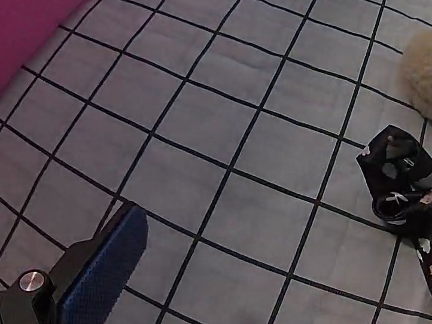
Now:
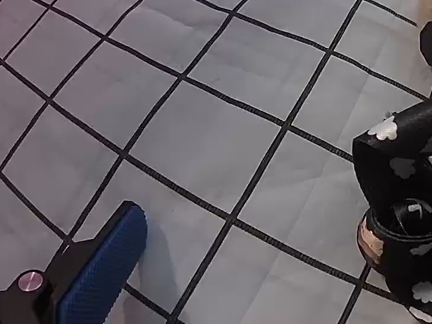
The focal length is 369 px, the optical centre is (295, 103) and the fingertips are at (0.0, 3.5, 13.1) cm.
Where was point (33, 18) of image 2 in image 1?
[109, 62]
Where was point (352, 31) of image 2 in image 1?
[370, 68]
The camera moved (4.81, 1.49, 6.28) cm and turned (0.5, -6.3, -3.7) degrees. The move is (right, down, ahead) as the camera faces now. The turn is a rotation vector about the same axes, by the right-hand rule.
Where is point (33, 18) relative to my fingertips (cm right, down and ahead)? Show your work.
Match in image 1: (109, 62)
Lens distortion: too large to triangulate
Depth ≈ 15.6 cm
Right of the camera ≈ -14.0 cm
Down from the camera ≈ -4.5 cm
Offset = (right, down, depth) − fingertips = (-14.0, -4.5, 15.6) − (0.0, 3.5, 13.1) = (-14.0, -8.0, 2.5) cm
Would closing now pinch that exact spot? no
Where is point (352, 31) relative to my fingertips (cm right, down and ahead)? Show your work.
Match in image 1: (370, 68)
Lens distortion: small
With the camera's turn undone = (370, 68) rotated by (-0.5, 6.3, 3.7) degrees = (415, 77)
Parallax in x = 415 − 352 = 63 px
Pixels from centre = 415 − 295 = 120 px
Depth = (focal length × move right − pixels from centre × move ahead) / parallax = (369 × 4.81 − 120 × 6.28) / 63 = (1774.89 − 753.6) / 63 = 1021.29 / 63 = 16.2 cm
Right of the camera = (x − centre x) × depth / focal length = (352 − 295) × 16.2 / 369 = 2.5 cm
Down from the camera = (y − centre y) × depth / focal length = (31 − 103) × 16.2 / 369 = -3.2 cm
Offset = (right, down, depth) − fingertips = (2.5, -3.2, 16.2) − (0.0, 3.5, 13.1) = (2.5, -6.7, 3.1) cm
Would closing now pinch that exact spot? no
